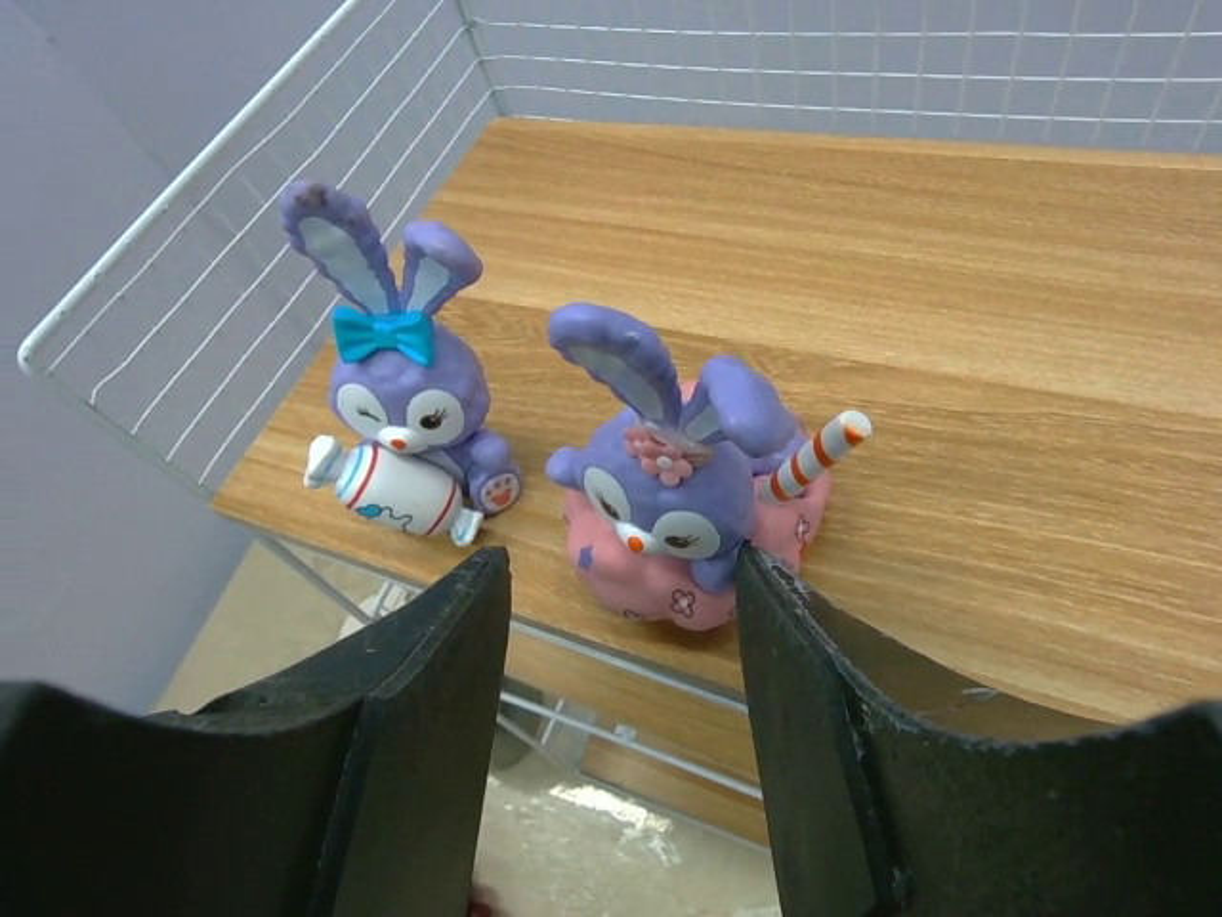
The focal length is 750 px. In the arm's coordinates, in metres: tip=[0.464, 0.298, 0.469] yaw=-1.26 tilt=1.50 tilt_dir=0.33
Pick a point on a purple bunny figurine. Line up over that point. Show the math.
Purple bunny figurine: at (671, 501)
Where the gripper would land: (622, 566)
Offset right in the image ≈ 0.014 m
Offset up in the image ≈ 0.001 m
Image right, in the arm's axes = (cos(yaw), sin(yaw)) = (cos(-1.26), sin(-1.26)) = (0.306, -0.952)
Image up, in the arm's axes = (-sin(yaw), cos(yaw)) = (0.952, 0.306)
Move = offset right · image right + offset up · image up = 0.014 · (0.306, -0.952) + 0.001 · (0.952, 0.306) = (0.005, -0.013) m
Goal = tip + move = (0.464, 0.298) + (0.005, -0.013) = (0.469, 0.285) m
Length of the move = √(0.005² + (-0.013)²) = 0.014 m
Lined up to begin with (within 0.02 m)? 0.014 < 0.02, so yes
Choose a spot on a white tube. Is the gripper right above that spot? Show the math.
White tube: at (398, 490)
Where the gripper would land: (622, 566)
Offset right in the image ≈ -0.054 m
Offset up in the image ≈ 0.026 m
Image right, in the arm's axes = (cos(yaw), sin(yaw)) = (cos(-1.26), sin(-1.26)) = (0.306, -0.952)
Image up, in the arm's axes = (-sin(yaw), cos(yaw)) = (0.952, 0.306)
Move = offset right · image right + offset up · image up = -0.054 · (0.306, -0.952) + 0.026 · (0.952, 0.306) = (0.008, 0.059) m
Goal = tip + move = (0.464, 0.298) + (0.008, 0.059) = (0.472, 0.357) m
Length of the move = √(0.008² + 0.059²) = 0.060 m
Lined up (within 0.02 m)? 0.060 ≥ 0.02, so no
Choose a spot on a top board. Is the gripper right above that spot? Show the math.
Top board: at (955, 285)
Where the gripper would land: (622, 566)
Offset right in the image ≈ 0.088 m
Offset up in the image ≈ 0.090 m
Image right, in the arm's axes = (cos(yaw), sin(yaw)) = (cos(-1.26), sin(-1.26)) = (0.306, -0.952)
Image up, in the arm's axes = (-sin(yaw), cos(yaw)) = (0.952, 0.306)
Move = offset right · image right + offset up · image up = 0.088 · (0.306, -0.952) + 0.090 · (0.952, 0.306) = (0.113, -0.056) m
Goal = tip + move = (0.464, 0.298) + (0.113, -0.056) = (0.577, 0.242) m
Length of the move = √(0.113² + (-0.056)²) = 0.126 m
Lined up (within 0.02 m)? 0.126 ≥ 0.02, so no
